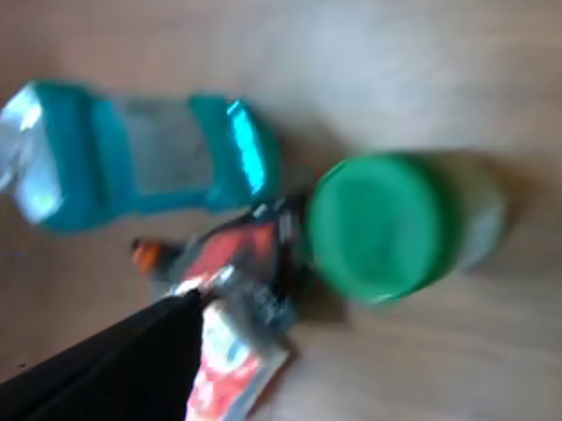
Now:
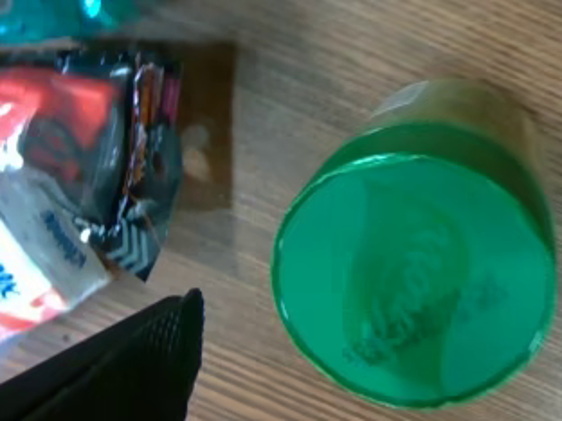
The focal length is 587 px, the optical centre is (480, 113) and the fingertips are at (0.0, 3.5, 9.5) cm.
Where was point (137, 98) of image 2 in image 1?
[280, 227]
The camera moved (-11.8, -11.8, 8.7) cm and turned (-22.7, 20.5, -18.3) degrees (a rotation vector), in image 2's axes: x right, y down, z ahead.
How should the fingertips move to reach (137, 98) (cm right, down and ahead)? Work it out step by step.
Same point in image 1: (280, 227)
Lens distortion: small
Corrected for the turn = (280, 227) rotated by (22.7, -20.5, 18.3) degrees = (-3, -137)
Shift in y = -137 - 98 = -235 px
Pixels from centre = -137 - 113 = -250 px
Depth = (focal length · move down - pixels from centre · move ahead) / shift = (587 · (-11.8) - (-250) · 8.7) / (-235) = (-6926.6 - (-2175)) / (-235) = -4751.6 / (-235) = 20.2 cm
Right of the camera = (x - centre x) · depth / focal length = (137 - 480) · 20.2 / 587 = -11.8 cm
Down from the camera = (y - centre y) · depth / focal length = (98 - 113) · 20.2 / 587 = -0.5 cm
From the fingertips = (right, down, depth) - fingertips = (-11.8, -0.5, 20.2) - (0.0, 3.5, 9.5) = (-11.8, -4.0, 10.7) cm
Is that point where the fingertips would close? no
